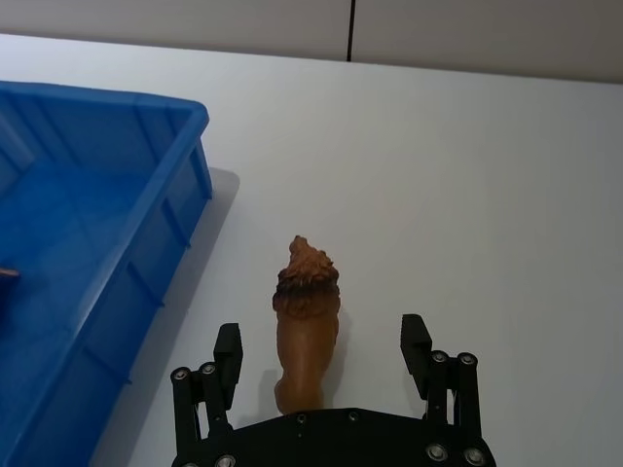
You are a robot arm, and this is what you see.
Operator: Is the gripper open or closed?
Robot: The gripper is open.
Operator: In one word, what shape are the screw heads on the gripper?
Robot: Round
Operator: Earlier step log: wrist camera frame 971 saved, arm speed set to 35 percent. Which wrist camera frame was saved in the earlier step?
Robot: Frame 971
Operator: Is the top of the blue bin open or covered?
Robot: Open at the top
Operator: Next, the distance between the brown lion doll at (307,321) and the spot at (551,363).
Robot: ~154 millimetres
